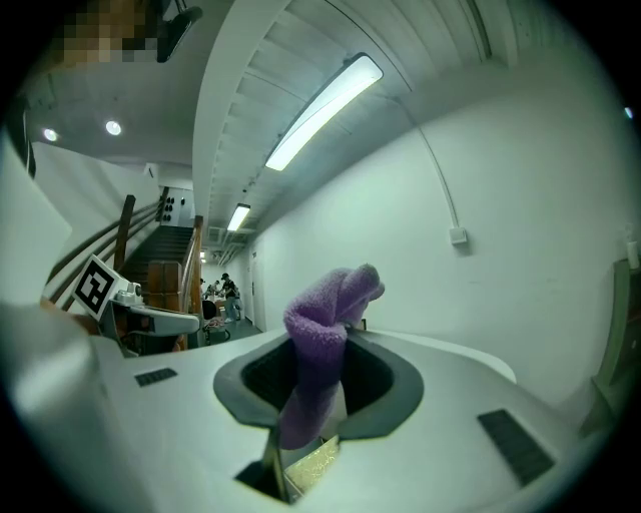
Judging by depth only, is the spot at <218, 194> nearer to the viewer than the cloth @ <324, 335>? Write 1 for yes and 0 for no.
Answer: 0
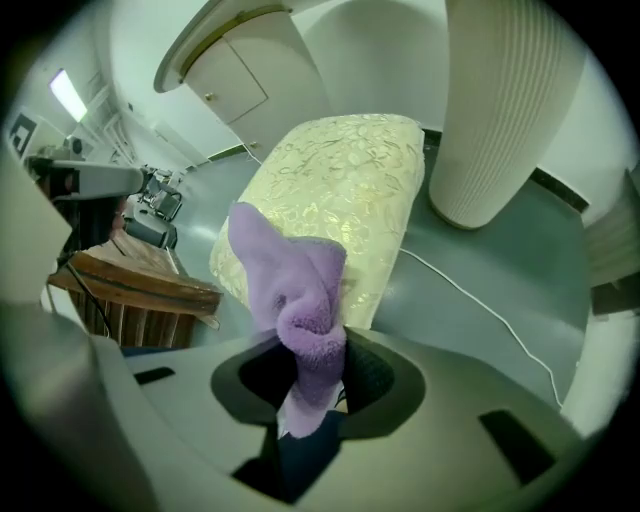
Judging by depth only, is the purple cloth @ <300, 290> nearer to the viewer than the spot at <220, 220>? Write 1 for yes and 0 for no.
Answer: 1
